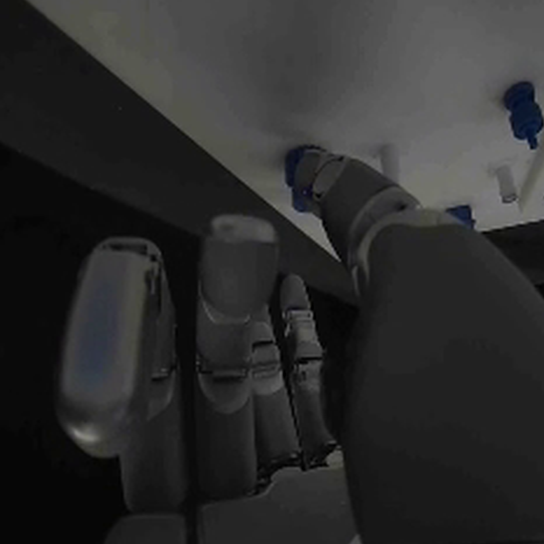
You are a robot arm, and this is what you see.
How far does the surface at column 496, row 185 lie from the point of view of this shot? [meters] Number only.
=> 0.161
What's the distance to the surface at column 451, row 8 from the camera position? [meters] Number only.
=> 0.071
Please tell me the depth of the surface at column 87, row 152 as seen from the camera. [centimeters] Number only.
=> 14.5
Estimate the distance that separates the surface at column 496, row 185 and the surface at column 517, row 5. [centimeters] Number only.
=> 12.4
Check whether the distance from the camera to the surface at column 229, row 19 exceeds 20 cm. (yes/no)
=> no
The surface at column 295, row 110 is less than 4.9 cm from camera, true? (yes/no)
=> no
